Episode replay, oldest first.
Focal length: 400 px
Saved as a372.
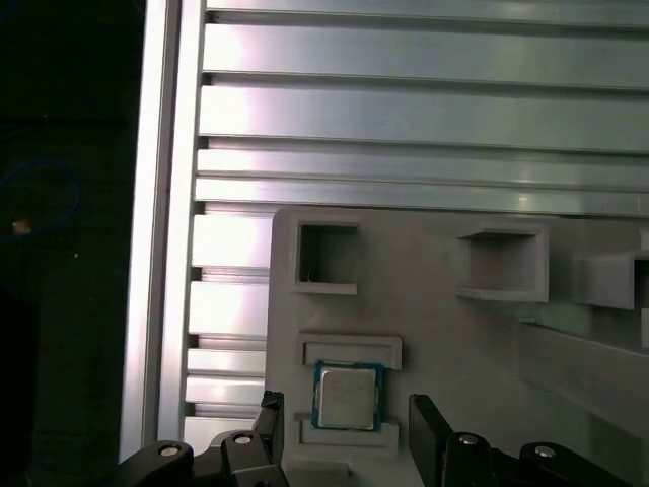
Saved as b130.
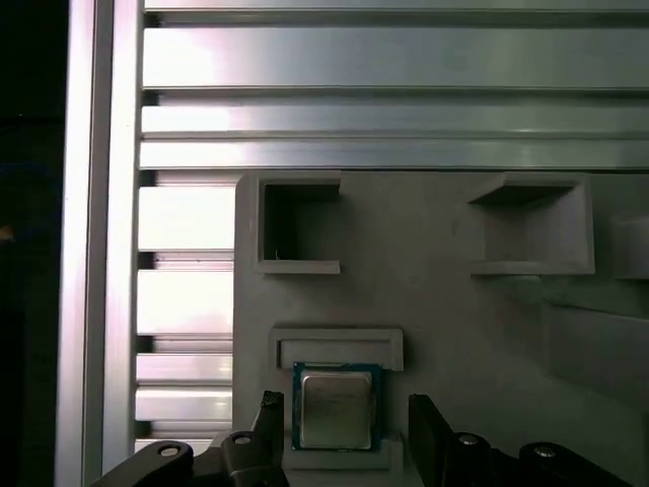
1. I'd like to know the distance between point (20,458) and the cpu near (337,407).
48.7 inches
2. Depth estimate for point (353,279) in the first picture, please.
9.2 inches
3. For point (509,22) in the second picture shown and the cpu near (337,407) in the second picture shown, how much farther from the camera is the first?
1.2 inches
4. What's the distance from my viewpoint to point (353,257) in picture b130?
7.3 inches
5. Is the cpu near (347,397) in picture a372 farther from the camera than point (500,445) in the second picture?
yes
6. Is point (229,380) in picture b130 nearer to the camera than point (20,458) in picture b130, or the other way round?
point (229,380) in picture b130
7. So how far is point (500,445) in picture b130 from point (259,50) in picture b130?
8.6 inches
